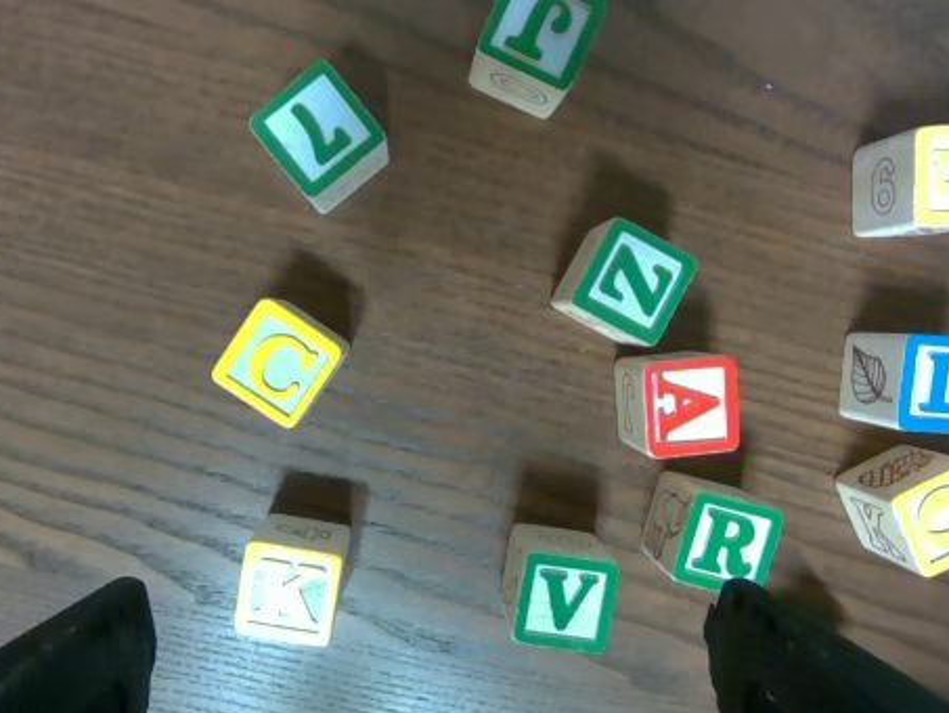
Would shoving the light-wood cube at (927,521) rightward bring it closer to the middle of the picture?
No
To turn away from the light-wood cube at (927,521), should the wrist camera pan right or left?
Left
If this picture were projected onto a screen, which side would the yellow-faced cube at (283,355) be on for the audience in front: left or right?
Left
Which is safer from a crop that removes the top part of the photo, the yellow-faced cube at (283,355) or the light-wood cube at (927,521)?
The light-wood cube
